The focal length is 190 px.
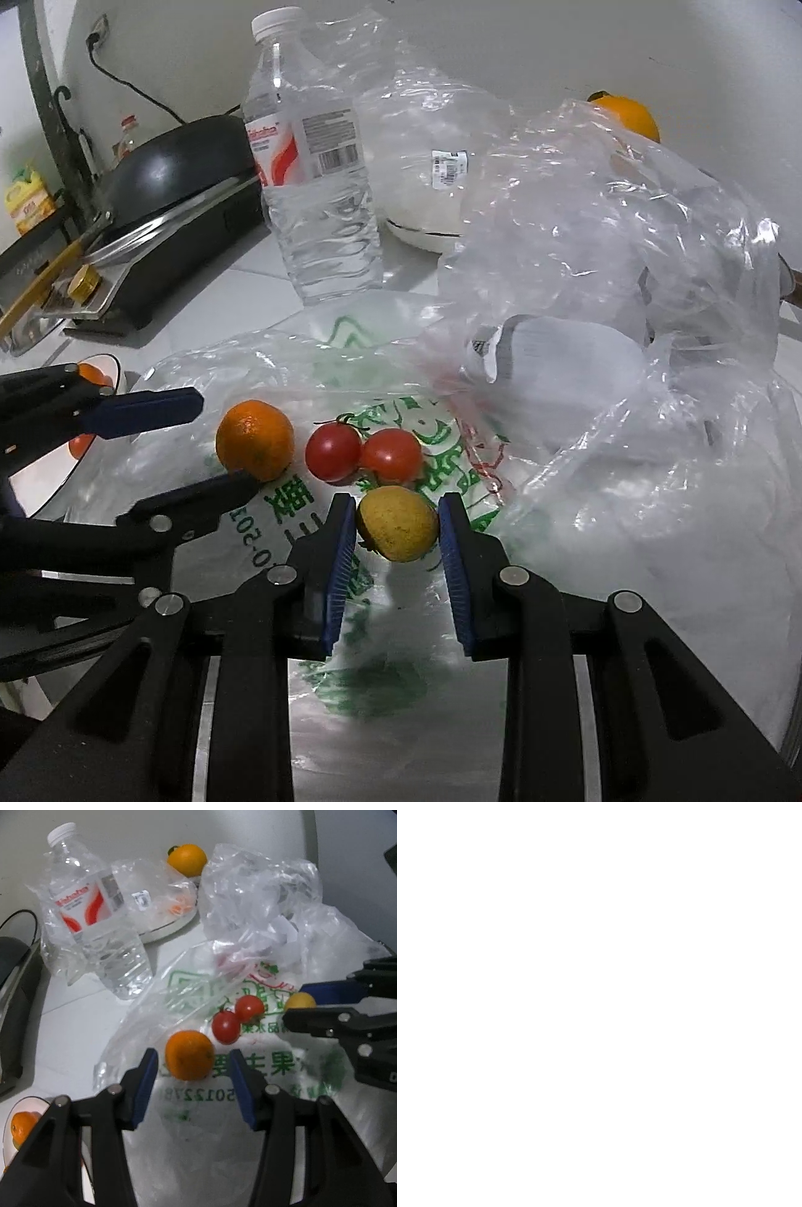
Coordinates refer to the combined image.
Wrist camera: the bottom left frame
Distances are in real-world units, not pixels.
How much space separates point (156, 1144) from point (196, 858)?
495mm

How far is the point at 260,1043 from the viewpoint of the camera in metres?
0.161

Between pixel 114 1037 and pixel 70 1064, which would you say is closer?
pixel 114 1037

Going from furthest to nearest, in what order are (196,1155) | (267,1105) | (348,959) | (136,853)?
(136,853), (348,959), (196,1155), (267,1105)

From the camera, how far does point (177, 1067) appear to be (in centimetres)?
13.1

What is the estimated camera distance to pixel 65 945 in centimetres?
21.8

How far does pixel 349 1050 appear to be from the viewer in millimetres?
70

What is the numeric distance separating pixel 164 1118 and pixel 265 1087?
9.5cm

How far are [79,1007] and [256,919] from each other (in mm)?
263

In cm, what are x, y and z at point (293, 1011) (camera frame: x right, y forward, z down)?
(6.4, 11.5, 0.2)

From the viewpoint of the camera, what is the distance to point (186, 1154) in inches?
4.37

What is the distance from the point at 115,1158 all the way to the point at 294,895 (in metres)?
0.241

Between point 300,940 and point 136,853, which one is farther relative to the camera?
point 136,853

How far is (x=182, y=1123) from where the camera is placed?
0.422 ft

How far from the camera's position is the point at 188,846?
1.026ft

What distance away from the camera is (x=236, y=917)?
0.549ft

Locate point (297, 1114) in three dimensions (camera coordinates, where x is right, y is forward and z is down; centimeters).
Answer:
(4.4, 6.4, 4.7)

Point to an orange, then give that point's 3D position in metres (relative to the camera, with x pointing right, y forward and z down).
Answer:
(189,1059), at (-0.006, 0.131, 0.036)
